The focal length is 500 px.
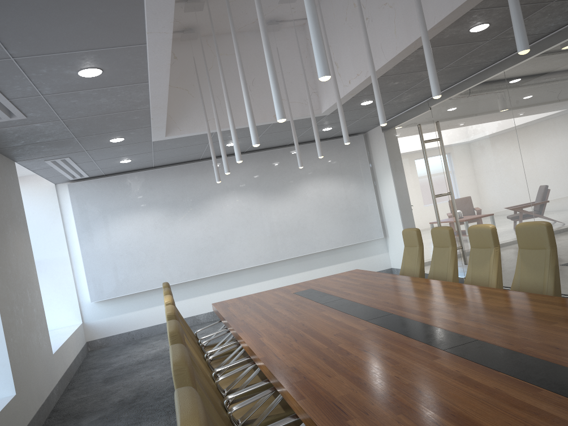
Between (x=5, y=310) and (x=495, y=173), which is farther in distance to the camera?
(x=495, y=173)

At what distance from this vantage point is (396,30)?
223 inches

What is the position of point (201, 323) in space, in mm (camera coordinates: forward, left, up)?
(10831, 1778, -2395)

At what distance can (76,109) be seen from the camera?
542cm

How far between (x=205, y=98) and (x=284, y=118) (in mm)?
4545

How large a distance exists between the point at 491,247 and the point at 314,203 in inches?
246

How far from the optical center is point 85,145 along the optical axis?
7.29 metres

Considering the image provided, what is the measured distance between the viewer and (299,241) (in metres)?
11.3

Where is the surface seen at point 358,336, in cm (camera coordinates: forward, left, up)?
(389, -58, -96)

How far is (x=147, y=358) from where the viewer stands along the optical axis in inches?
338

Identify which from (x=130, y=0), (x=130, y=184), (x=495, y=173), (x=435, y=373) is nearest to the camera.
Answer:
(x=435, y=373)

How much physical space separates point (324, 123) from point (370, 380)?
7.09m

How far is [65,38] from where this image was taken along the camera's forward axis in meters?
3.64

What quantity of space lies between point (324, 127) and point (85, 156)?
4.49 meters

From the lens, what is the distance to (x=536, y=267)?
476 cm

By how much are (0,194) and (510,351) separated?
6.07m

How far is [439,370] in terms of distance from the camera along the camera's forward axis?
2.84m

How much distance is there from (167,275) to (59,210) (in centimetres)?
257

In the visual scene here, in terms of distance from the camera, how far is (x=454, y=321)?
3803mm

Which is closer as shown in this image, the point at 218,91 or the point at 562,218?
the point at 562,218

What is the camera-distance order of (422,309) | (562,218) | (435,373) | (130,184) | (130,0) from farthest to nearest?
(130,184) → (562,218) → (422,309) → (130,0) → (435,373)

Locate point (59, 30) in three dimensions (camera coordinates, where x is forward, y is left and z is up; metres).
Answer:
(3.49, 1.56, 1.27)

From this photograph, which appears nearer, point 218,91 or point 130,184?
point 218,91
